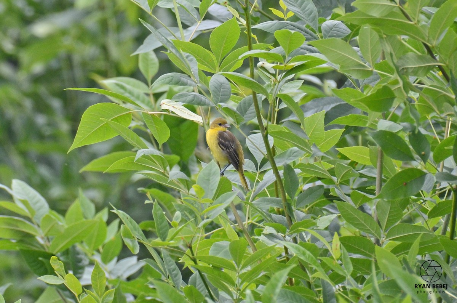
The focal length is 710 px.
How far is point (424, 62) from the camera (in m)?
0.736
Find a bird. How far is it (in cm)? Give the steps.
Position in the image: (226, 148)
Opposite edges: (212, 121), (246, 191)
Size in the image = sqrt((246 - 212)^2 + (191 - 121)^2) = 78 px
Actual size ≈ 16.5 cm
Depth = focal length * actual size / size in the image = 710 * 16.5 / 78 = 150.2 cm
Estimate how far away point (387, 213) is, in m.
0.778
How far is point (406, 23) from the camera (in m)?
0.726
